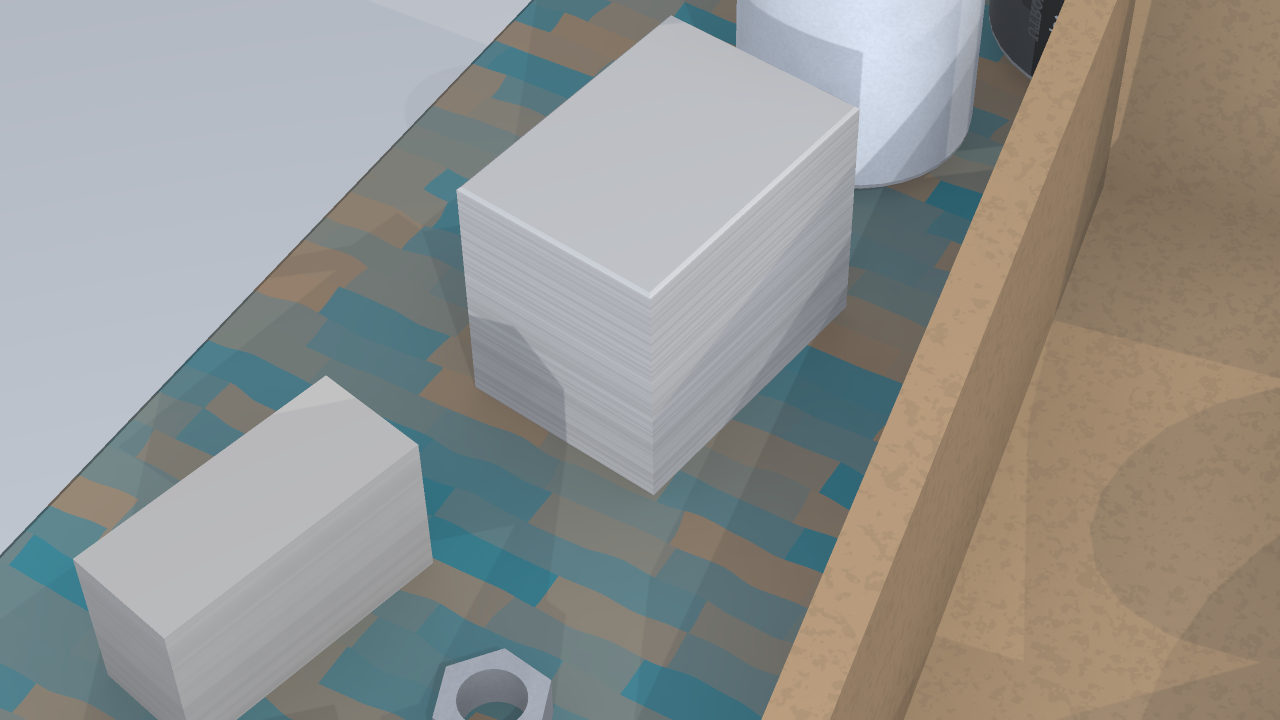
1. does the block @ (258,558) sit closer to the lens than point (828,678) does
(yes/no)
no
2. Measure how much further back point (202,39) is relative to point (1207,386).
~1.192 m
3. camera to point (1253,375) distance pls
~0.488 m
4. Give me the range from the camera to point (815,168).
~0.462 m
